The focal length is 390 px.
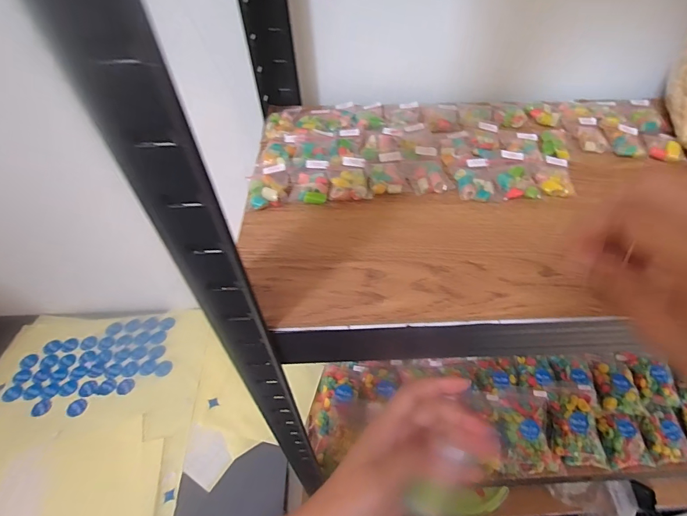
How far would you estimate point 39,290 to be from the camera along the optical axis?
0.826m

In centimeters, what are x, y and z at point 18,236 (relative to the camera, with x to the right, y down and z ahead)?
(-60.3, -3.9, 78.2)

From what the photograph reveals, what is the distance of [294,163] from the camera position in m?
0.354

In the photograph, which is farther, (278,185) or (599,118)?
(599,118)

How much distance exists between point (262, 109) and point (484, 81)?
0.289 meters

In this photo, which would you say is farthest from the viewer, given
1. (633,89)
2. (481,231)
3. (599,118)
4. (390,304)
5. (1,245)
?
(1,245)

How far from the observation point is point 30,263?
2.659 ft

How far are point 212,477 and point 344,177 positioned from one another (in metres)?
0.474

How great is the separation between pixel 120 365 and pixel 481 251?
0.645 metres

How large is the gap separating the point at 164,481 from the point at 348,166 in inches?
19.93

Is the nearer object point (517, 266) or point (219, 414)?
point (517, 266)

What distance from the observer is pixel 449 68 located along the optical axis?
19.56 inches

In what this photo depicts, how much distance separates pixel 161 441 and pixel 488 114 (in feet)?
2.049

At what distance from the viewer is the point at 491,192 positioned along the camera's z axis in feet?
1.043

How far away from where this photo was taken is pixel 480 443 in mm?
275

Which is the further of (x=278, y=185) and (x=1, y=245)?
(x=1, y=245)

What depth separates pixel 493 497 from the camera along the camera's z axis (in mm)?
686

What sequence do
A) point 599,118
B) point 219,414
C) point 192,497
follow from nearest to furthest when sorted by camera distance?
point 599,118 → point 192,497 → point 219,414

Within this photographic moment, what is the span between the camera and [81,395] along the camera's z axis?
64.8 cm

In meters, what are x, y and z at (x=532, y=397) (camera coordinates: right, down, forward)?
(0.299, 0.220, 0.586)

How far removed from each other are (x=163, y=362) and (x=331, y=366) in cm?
28.3

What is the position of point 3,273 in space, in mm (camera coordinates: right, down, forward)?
(-619, 29, 768)

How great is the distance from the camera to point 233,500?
53.9 centimetres
